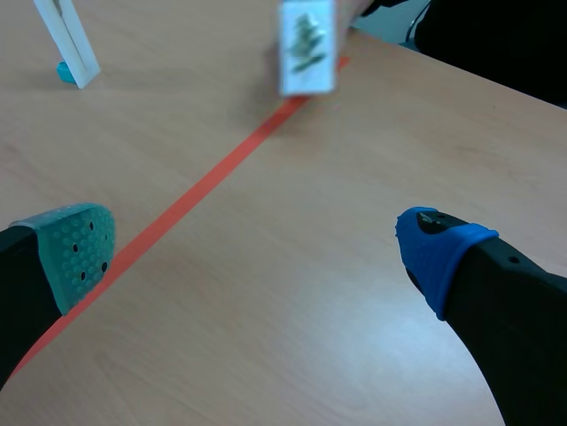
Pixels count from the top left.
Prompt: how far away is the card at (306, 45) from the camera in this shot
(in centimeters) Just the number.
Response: 36.8

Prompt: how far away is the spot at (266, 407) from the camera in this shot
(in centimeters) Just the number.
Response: 27.3

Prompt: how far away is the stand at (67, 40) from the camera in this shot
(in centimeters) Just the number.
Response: 43.1

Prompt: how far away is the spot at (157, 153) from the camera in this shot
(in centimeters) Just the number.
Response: 41.7

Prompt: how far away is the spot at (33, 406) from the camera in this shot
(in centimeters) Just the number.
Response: 26.1

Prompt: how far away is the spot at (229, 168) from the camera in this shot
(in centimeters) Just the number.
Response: 41.2

